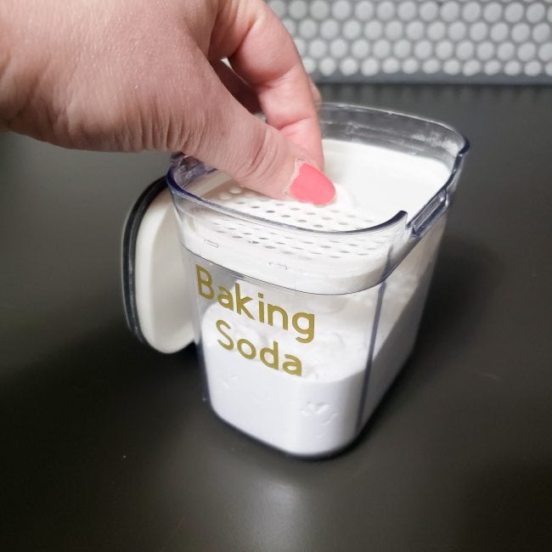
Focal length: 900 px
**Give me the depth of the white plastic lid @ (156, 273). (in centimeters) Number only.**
34.1

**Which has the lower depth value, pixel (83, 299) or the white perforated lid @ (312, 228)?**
white perforated lid @ (312, 228)

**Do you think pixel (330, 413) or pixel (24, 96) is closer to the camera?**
pixel (24, 96)

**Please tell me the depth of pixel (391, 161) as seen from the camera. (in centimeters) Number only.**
37.1

